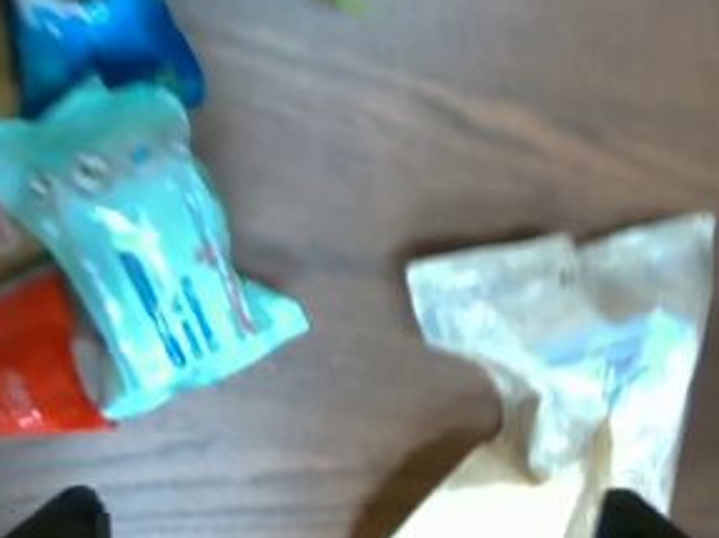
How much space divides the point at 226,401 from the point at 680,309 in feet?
0.635

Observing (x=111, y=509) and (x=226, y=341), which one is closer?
(x=226, y=341)

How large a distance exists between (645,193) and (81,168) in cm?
22.9

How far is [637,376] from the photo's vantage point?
0.338 meters

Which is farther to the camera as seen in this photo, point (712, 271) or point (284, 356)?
point (712, 271)

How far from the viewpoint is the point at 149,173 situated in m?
0.246

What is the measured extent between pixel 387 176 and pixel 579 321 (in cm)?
9.7

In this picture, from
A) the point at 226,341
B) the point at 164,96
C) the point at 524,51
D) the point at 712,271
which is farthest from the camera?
the point at 712,271

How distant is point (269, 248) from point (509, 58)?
0.387ft

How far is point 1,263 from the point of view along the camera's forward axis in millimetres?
258

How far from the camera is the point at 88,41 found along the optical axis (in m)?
0.243

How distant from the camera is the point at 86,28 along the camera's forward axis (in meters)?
0.242

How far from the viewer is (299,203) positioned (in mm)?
312

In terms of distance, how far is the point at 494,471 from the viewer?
0.352 metres

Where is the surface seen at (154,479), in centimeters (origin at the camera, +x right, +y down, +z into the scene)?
(-8.6, 8.8, 34.0)

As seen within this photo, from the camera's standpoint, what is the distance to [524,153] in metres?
0.326

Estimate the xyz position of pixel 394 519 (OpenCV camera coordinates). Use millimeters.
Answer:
(16, 114, 375)

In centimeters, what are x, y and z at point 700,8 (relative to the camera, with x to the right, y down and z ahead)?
(13.5, -10.3, 32.2)

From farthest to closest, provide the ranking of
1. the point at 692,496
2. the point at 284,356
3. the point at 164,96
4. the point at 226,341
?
the point at 692,496, the point at 284,356, the point at 226,341, the point at 164,96

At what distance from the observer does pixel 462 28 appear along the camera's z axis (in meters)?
0.303

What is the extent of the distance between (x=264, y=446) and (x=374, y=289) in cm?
8.3

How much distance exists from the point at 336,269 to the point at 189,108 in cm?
8.5
